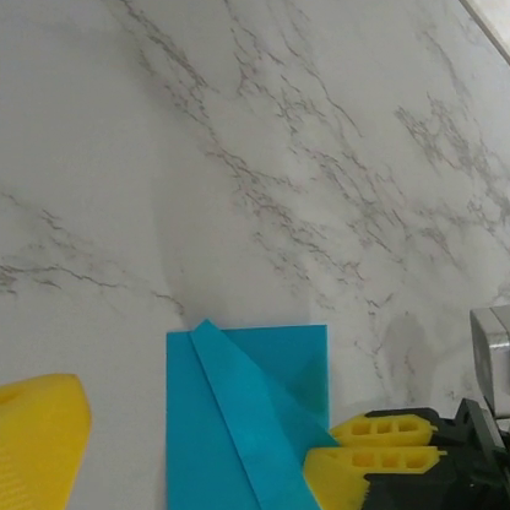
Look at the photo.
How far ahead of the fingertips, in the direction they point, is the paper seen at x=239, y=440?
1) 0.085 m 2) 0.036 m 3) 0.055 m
1)
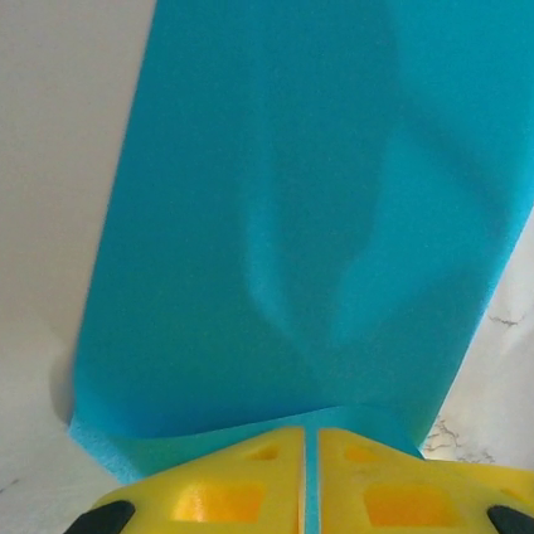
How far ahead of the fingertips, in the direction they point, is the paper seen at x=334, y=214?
0.014 m
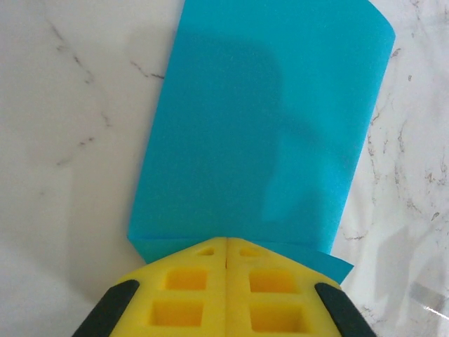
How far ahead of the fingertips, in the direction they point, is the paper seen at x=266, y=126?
0.023 m
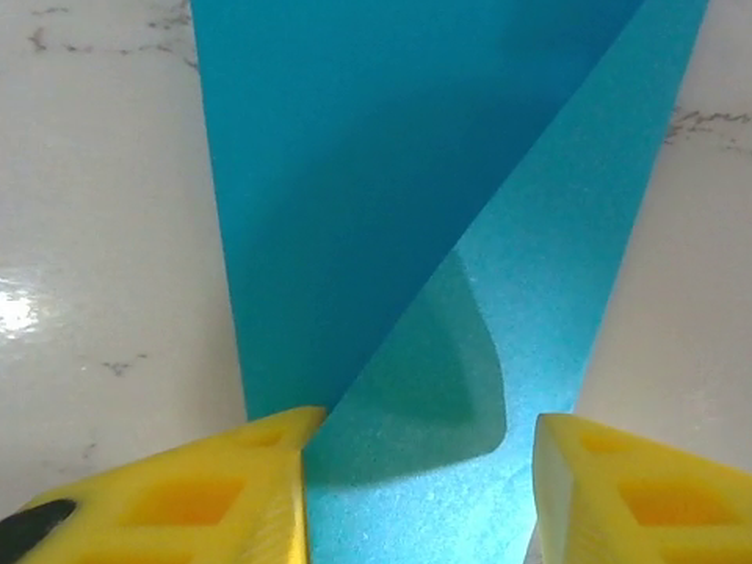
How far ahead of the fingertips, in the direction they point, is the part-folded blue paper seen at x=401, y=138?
0.022 m
